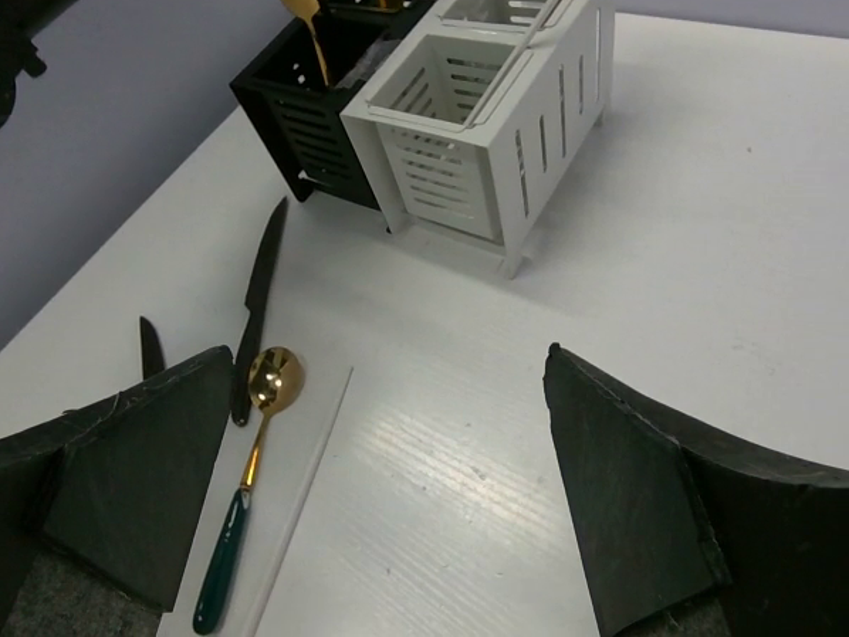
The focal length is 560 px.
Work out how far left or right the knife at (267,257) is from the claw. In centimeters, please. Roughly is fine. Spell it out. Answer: Left: eleven centimetres
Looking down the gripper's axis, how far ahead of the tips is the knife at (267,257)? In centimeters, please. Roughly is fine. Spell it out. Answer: Twenty-five centimetres
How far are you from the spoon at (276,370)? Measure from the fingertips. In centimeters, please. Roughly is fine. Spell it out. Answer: Twenty-six centimetres
